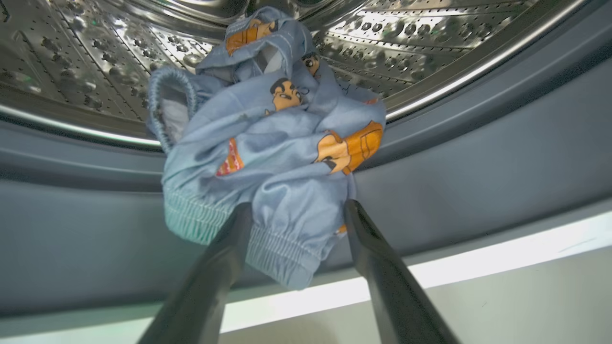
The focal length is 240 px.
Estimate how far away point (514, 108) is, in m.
0.116
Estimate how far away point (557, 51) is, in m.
0.105
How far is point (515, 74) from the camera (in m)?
0.117
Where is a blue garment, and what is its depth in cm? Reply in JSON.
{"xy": [268, 130], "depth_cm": 12.4}
